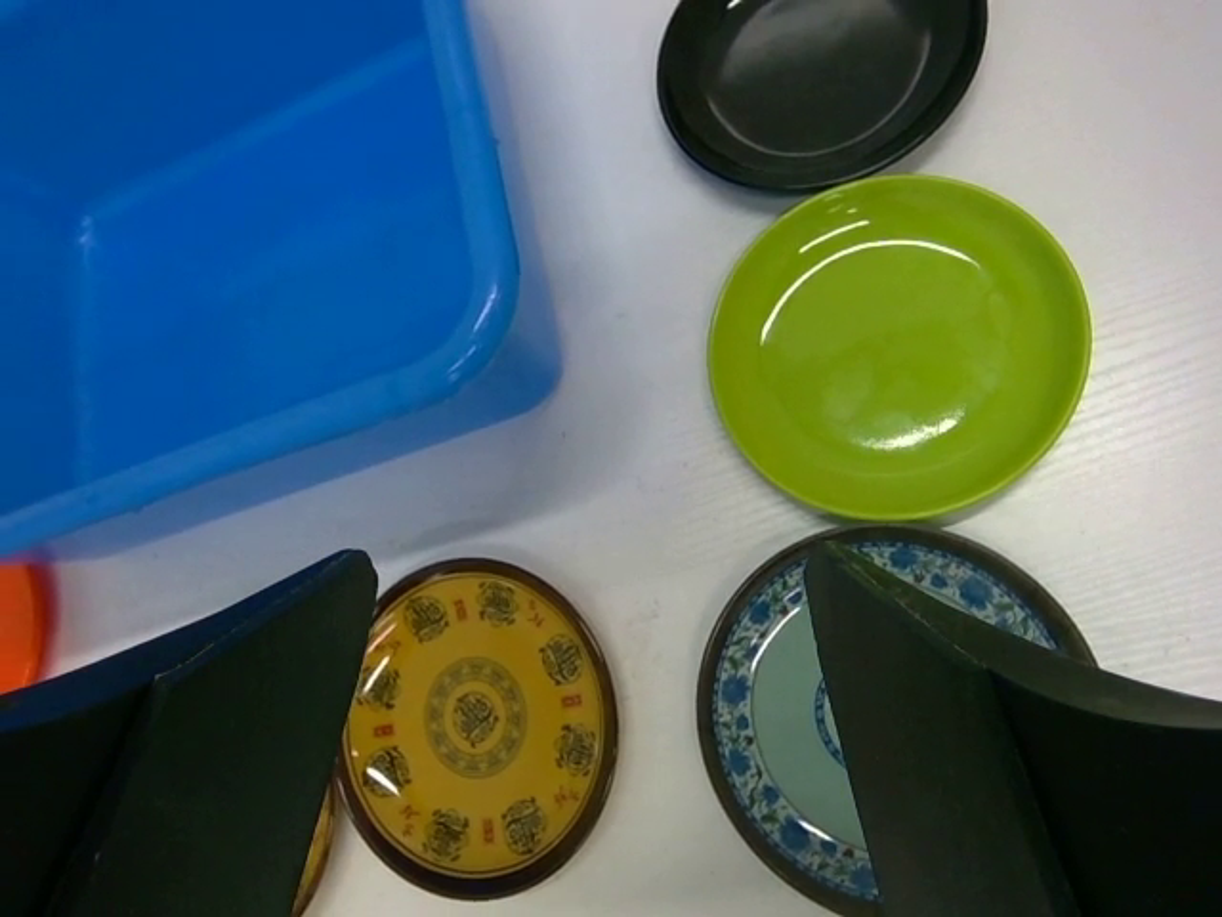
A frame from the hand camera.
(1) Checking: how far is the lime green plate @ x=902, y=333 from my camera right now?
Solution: 32.2 centimetres
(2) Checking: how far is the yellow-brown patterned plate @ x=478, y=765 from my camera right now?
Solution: 35.1 centimetres
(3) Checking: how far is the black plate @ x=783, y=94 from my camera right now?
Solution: 35.7 centimetres
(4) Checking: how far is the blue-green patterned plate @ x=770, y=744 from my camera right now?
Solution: 30.9 centimetres
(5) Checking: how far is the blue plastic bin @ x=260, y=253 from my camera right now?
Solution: 46.1 centimetres
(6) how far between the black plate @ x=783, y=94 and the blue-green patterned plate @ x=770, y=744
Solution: 29.5 centimetres
